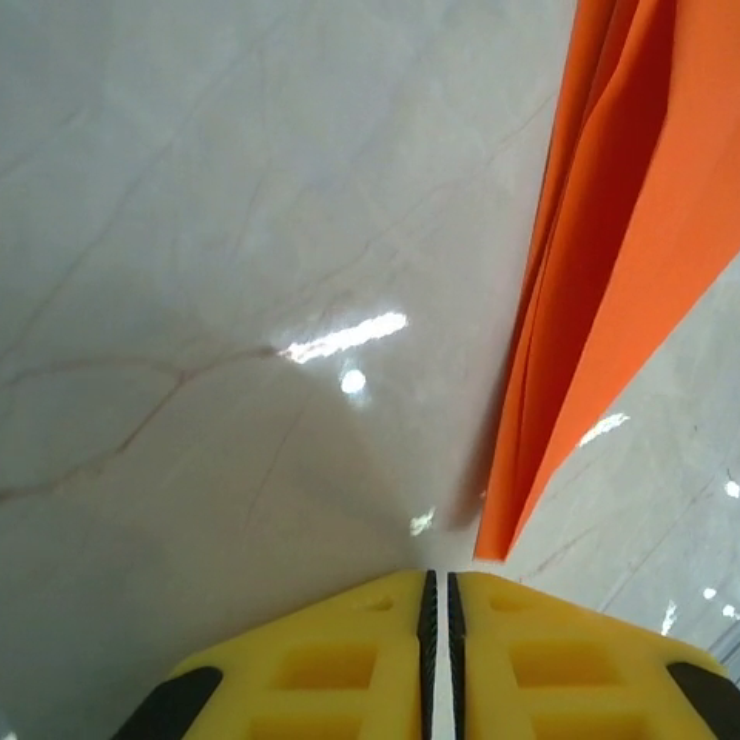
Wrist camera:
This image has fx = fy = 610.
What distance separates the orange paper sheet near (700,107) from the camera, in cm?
approx. 9.7 cm

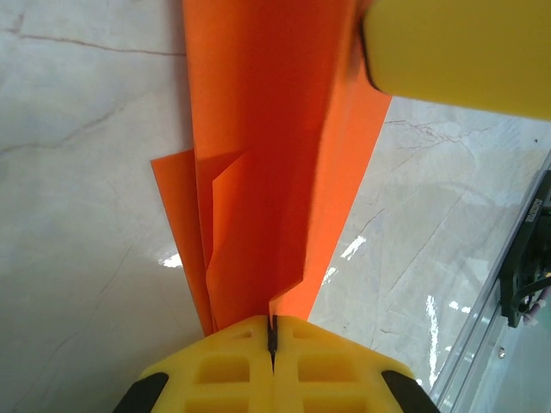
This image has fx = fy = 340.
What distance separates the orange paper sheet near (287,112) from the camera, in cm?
approx. 7.6 cm

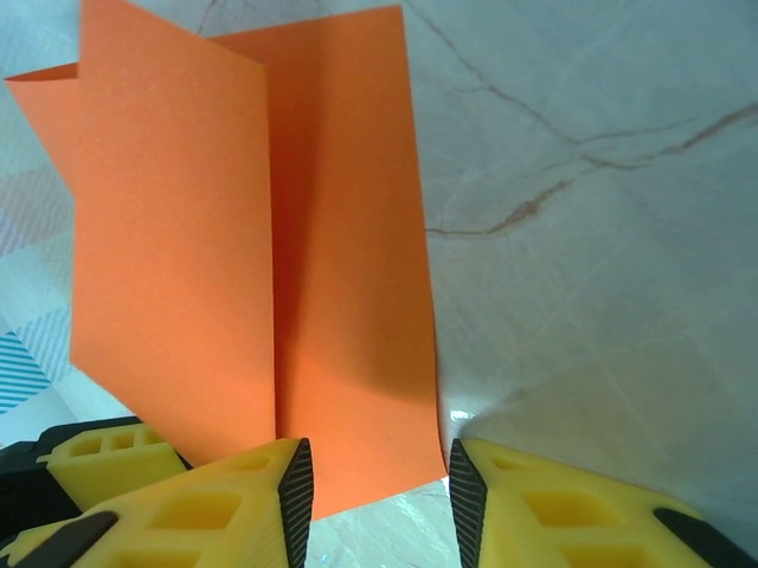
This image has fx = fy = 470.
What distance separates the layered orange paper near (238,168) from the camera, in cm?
approx. 8.4 cm

